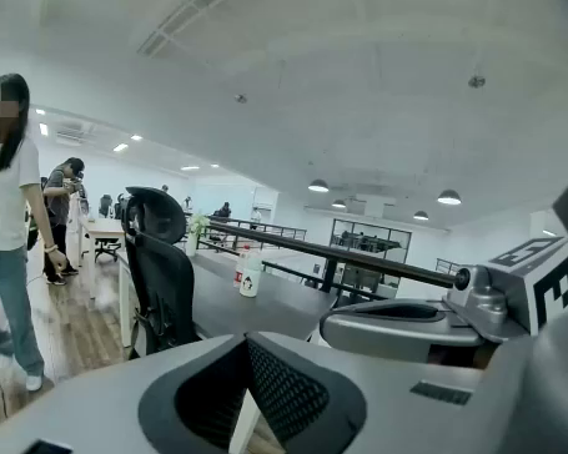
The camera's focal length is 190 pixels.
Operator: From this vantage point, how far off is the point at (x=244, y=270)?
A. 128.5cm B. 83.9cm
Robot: B
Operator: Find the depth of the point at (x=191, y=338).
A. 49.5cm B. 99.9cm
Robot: A
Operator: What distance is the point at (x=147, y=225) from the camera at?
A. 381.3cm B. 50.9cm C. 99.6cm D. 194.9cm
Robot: B
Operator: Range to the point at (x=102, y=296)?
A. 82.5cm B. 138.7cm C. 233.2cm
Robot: B
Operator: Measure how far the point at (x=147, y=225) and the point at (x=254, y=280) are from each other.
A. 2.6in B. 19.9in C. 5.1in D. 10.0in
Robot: B
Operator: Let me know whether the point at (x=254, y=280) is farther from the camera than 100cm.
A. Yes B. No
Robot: B
